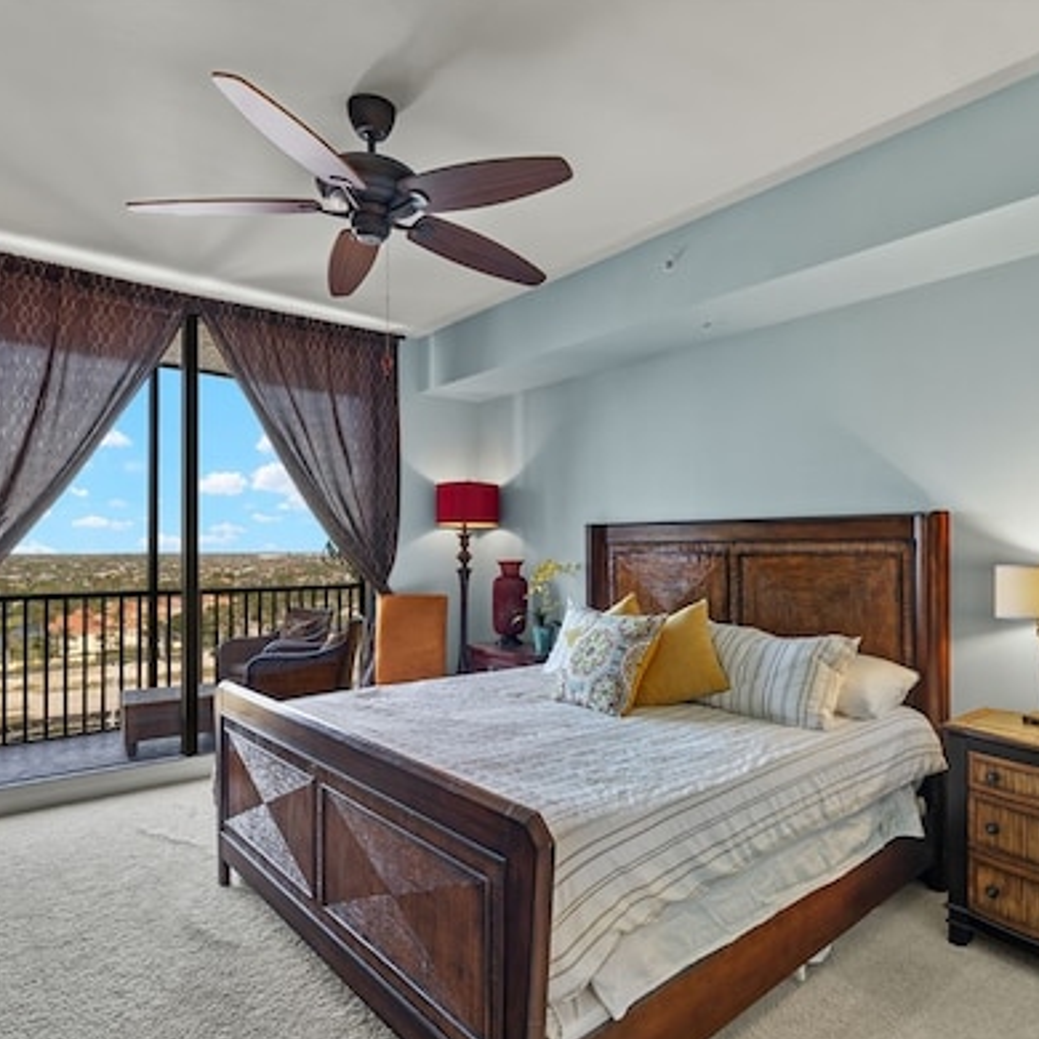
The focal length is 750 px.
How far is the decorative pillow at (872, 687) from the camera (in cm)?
297.1
